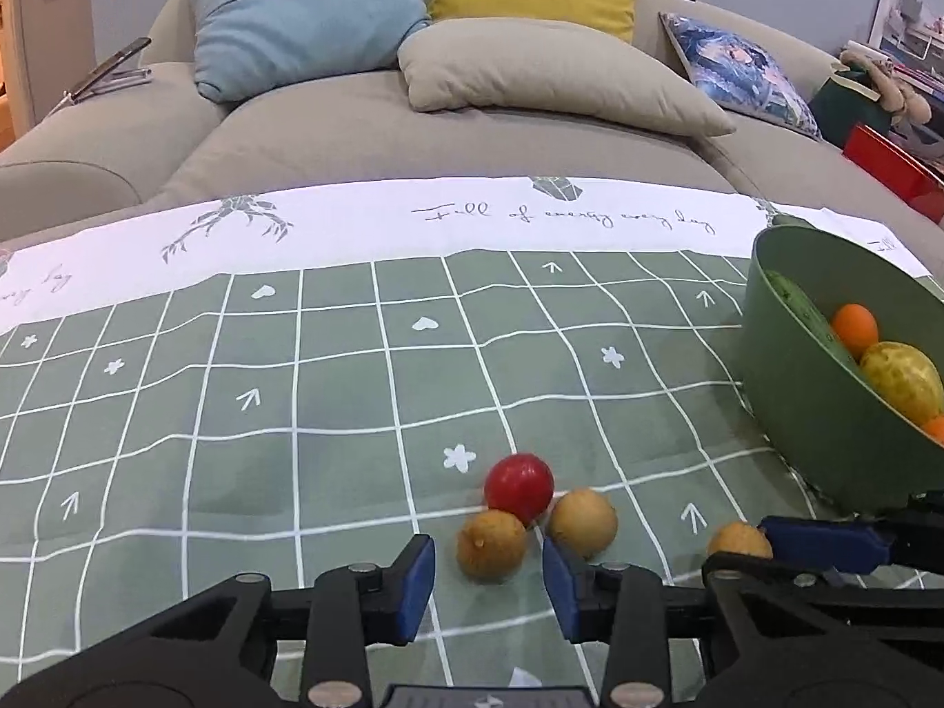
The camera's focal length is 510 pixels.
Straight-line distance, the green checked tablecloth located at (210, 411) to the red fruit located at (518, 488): 15 centimetres.
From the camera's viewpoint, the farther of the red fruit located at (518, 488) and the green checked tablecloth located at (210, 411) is the green checked tablecloth.
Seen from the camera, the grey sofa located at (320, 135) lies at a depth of 50 centimetres.
